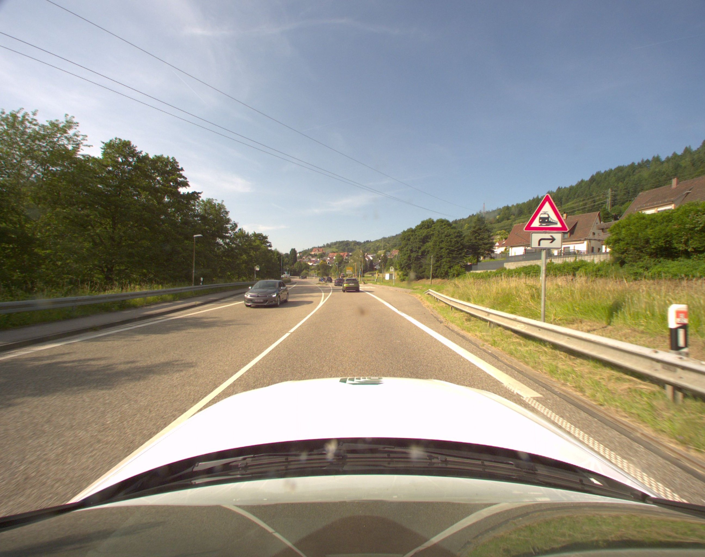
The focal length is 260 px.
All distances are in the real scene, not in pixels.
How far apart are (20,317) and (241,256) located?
37465 millimetres

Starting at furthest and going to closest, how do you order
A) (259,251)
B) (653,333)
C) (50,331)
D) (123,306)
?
(259,251), (123,306), (50,331), (653,333)

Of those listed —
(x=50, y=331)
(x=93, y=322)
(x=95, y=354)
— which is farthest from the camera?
(x=93, y=322)

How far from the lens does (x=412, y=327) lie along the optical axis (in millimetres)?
7914

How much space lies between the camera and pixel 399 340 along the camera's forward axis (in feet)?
20.7

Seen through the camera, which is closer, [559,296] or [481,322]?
[481,322]

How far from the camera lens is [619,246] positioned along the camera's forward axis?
2708 cm

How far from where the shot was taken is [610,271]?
91.2 ft

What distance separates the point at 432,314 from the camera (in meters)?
10.9

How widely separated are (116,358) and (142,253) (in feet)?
64.3

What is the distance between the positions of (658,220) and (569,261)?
32.8 feet

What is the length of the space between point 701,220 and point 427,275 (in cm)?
5602

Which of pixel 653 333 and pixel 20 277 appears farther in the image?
pixel 20 277

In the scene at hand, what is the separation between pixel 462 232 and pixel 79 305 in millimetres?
68240

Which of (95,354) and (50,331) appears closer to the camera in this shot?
(95,354)

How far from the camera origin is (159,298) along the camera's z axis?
14356mm

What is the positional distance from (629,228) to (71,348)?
132ft

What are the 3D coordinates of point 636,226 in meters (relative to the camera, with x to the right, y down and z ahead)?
(27.40, -4.90, 25.90)

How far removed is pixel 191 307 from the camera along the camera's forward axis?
14058mm

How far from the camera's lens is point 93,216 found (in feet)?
69.3

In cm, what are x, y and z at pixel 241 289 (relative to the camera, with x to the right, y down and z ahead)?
(-1361, 150, 3102)

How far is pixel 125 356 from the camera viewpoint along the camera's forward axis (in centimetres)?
532

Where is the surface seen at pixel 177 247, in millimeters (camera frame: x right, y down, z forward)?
(-15498, -2537, 22723)
